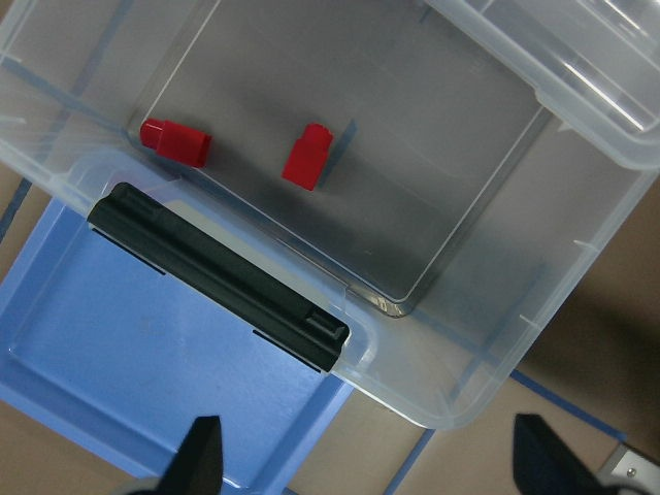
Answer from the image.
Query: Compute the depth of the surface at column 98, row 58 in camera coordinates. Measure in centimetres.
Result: About 43.7 cm from the camera.
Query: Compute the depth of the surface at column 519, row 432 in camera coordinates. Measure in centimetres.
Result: About 14.1 cm from the camera.
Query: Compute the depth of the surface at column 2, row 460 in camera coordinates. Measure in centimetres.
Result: About 49.4 cm from the camera.
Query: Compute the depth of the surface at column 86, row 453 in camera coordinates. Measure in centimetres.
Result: About 49.6 cm from the camera.
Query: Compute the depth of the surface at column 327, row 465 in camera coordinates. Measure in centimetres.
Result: About 50.8 cm from the camera.
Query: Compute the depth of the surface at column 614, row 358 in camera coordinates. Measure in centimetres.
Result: About 50.1 cm from the camera.
